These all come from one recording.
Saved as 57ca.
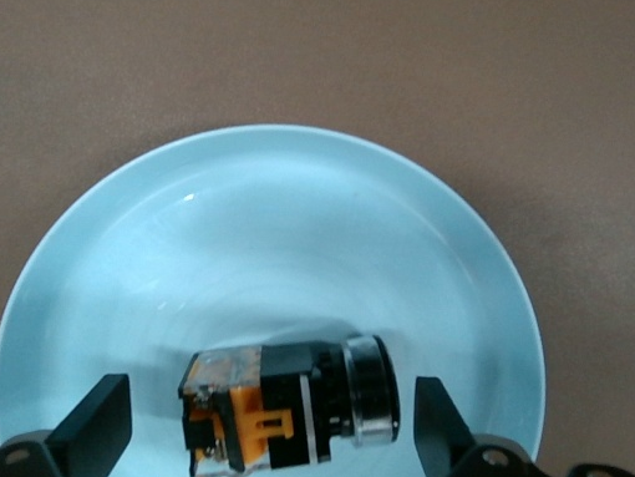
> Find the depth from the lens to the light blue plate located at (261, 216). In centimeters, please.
17.0
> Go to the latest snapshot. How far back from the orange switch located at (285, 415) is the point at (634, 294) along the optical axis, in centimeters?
4.2
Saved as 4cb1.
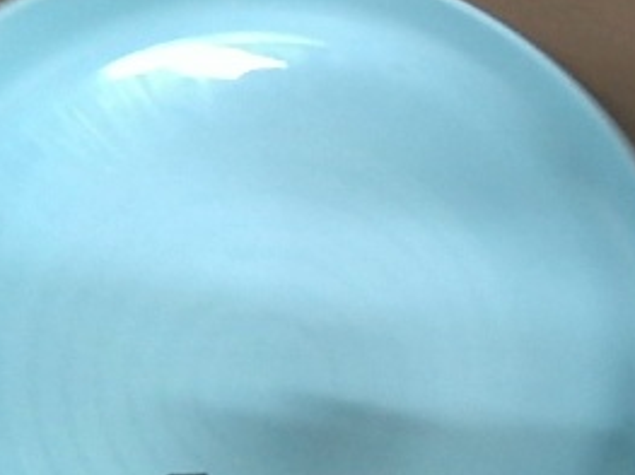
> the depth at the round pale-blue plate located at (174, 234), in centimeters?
20.3
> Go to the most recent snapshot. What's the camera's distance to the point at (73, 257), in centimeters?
20.6
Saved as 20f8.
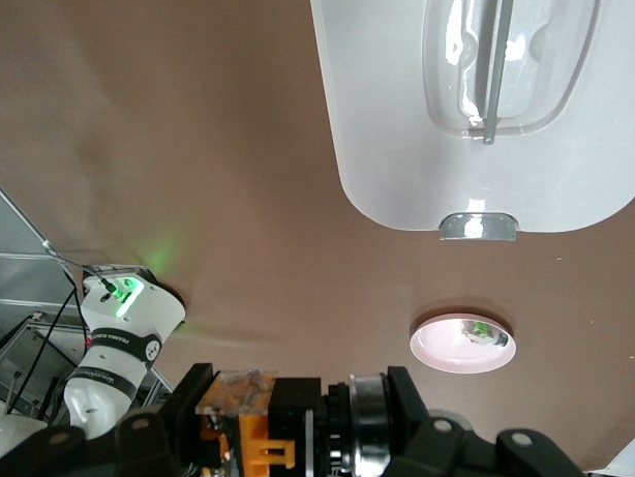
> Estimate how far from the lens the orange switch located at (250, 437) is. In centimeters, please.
12.3
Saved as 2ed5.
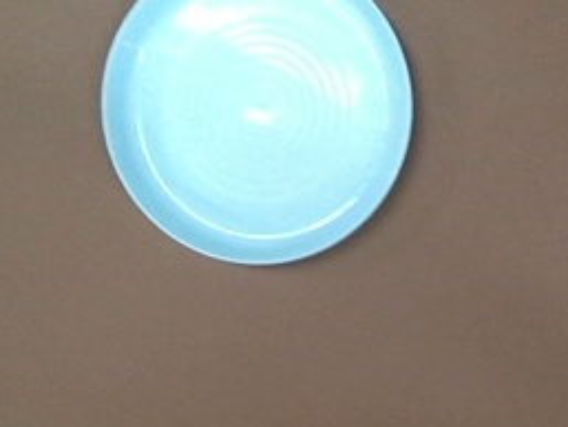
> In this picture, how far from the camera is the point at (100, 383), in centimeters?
56.7
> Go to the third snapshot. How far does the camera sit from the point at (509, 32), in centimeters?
24.4
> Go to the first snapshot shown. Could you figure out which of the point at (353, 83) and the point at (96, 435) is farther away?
point at (353, 83)
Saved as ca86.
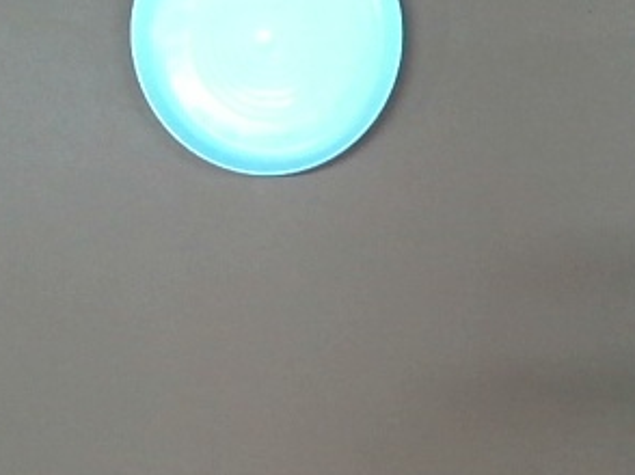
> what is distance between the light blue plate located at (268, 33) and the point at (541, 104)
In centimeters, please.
19.5
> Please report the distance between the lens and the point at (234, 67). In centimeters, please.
60.0
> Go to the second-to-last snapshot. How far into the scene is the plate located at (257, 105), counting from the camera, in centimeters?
53.6
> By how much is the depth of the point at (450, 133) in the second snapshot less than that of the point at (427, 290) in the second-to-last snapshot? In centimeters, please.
33.5
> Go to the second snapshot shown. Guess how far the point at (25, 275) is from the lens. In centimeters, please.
20.7
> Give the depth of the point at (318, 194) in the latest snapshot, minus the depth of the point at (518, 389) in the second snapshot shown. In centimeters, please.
40.8
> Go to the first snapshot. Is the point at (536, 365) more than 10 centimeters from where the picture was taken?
yes
